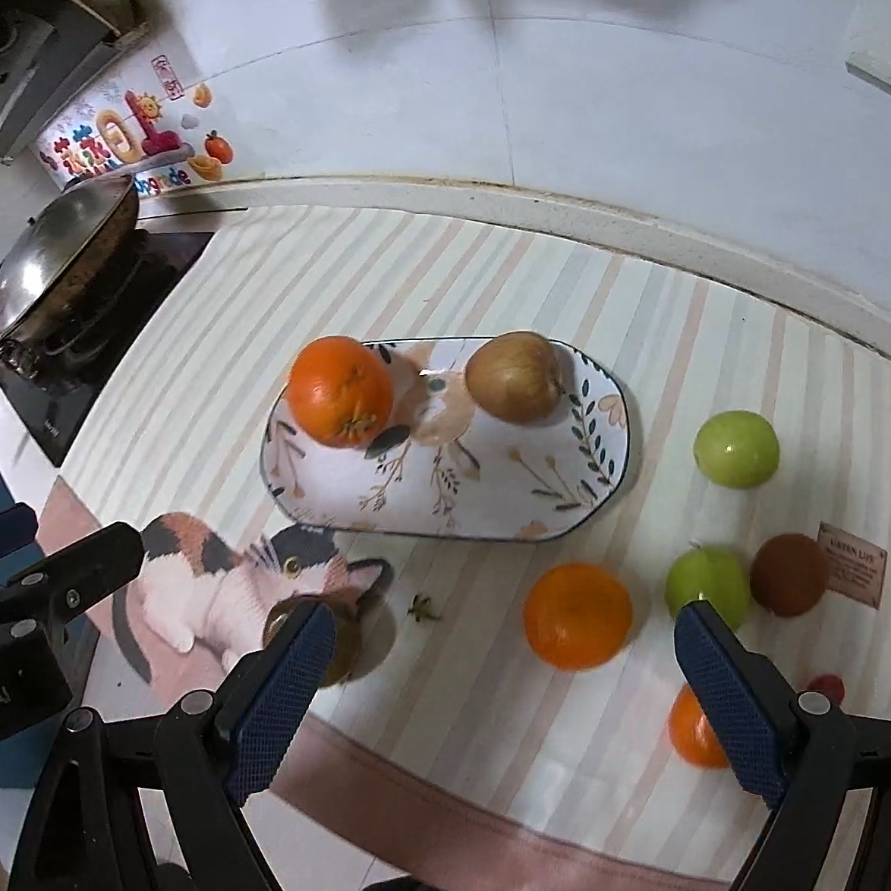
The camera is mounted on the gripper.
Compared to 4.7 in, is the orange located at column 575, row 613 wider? No.
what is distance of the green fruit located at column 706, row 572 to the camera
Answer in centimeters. About 25.3 cm from the camera.
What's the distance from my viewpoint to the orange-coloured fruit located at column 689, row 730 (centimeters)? Close to 22.8 cm.
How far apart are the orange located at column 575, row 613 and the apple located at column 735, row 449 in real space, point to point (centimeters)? roughly 14.8 cm
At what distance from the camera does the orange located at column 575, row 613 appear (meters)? 0.250 m from the camera.
